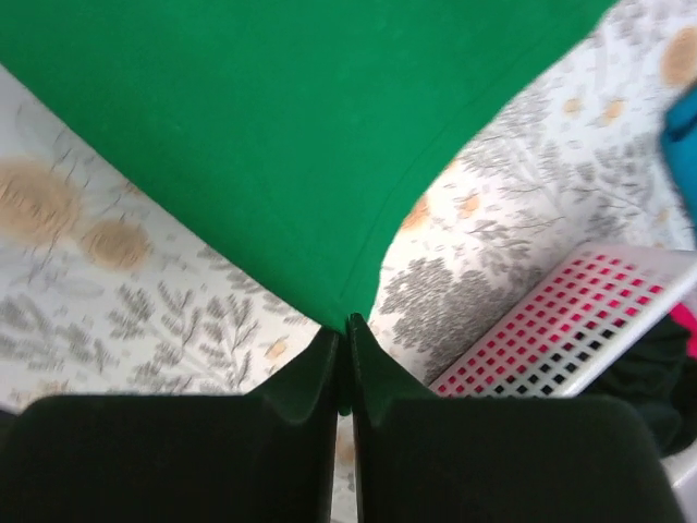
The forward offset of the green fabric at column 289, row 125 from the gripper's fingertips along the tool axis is 12.3 centimetres.
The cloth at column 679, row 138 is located 33.2 centimetres from the end effector's fingertips.
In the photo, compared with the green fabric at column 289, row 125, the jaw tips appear lower.
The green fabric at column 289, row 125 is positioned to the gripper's left.
